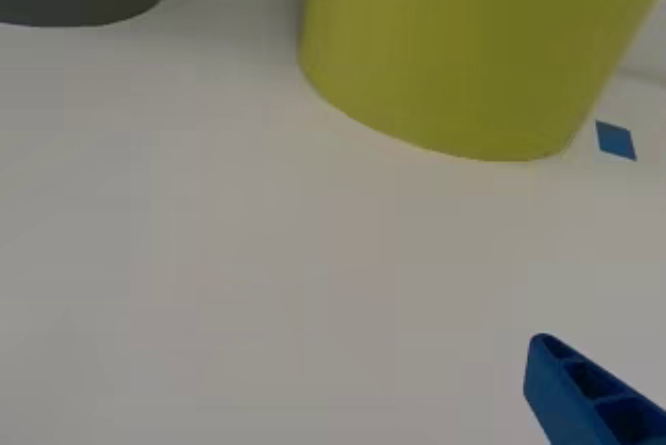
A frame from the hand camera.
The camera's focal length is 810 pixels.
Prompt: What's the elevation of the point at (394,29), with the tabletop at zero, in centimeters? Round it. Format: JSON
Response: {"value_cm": 5}

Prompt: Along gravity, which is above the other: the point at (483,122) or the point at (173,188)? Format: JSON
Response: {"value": "point at (483,122)"}

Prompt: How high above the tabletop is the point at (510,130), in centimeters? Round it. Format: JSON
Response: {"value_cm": 2}

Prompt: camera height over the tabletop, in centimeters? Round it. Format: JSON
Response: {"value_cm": 18}

